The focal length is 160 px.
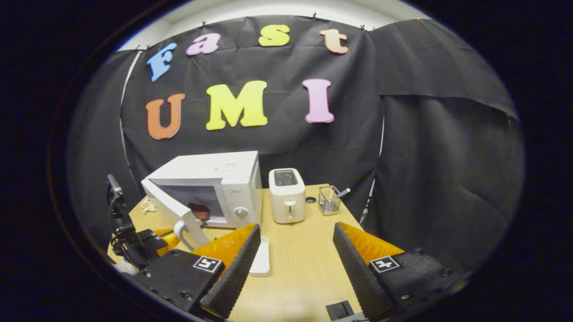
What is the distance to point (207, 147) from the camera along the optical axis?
824 millimetres

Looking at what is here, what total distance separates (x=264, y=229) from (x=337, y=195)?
0.320 m

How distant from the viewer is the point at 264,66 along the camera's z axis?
2.427ft

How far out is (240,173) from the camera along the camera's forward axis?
1.445 feet

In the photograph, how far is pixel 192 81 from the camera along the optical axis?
68.1 cm

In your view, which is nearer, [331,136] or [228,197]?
[228,197]

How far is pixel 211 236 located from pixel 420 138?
1.059m

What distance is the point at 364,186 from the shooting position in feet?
3.261

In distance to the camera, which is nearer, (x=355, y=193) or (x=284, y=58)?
(x=284, y=58)

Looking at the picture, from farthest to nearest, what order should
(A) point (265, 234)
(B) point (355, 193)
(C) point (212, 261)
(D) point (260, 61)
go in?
(B) point (355, 193) → (D) point (260, 61) → (A) point (265, 234) → (C) point (212, 261)

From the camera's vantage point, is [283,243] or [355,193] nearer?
[283,243]

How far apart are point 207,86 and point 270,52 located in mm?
447

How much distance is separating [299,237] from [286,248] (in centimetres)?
7.2

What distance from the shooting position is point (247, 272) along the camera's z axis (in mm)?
84

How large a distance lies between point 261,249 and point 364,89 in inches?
42.77

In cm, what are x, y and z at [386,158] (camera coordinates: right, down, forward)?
(64.6, -2.7, 83.3)

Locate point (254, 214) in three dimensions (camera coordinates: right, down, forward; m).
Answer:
(-0.101, 0.188, 0.439)

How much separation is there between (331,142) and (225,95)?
2.348ft

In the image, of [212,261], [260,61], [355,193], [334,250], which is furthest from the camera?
[355,193]

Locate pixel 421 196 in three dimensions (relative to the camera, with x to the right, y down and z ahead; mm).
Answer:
(697, 204, 535)

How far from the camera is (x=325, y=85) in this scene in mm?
777

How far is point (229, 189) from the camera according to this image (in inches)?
15.53

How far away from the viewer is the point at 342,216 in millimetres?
553
